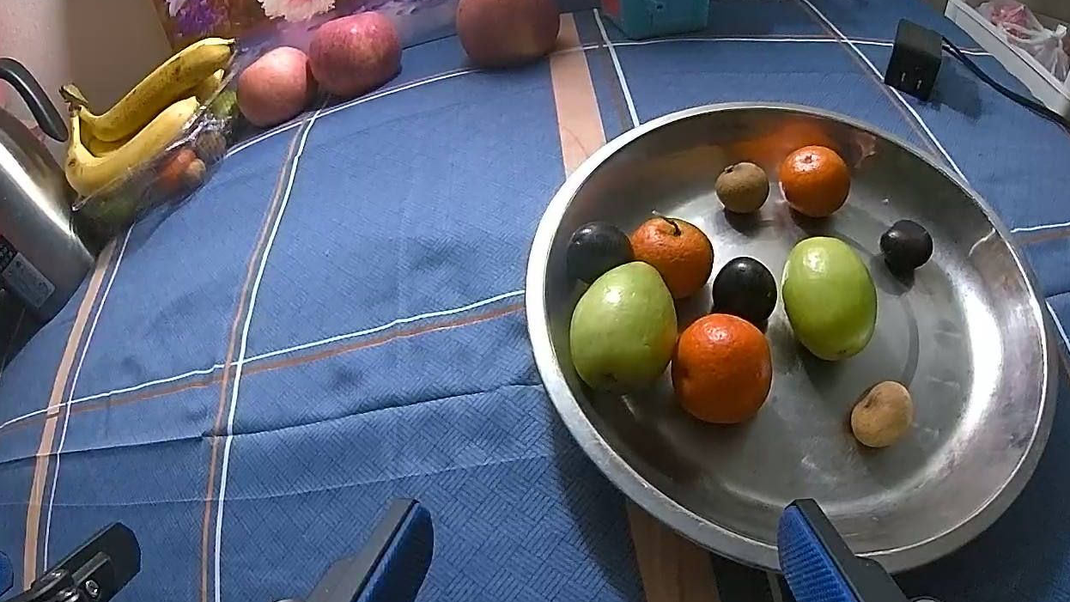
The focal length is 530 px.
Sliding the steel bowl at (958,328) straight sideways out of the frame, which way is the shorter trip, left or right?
right

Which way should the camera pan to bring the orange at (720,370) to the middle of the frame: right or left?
right

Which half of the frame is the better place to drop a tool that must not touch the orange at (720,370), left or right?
left

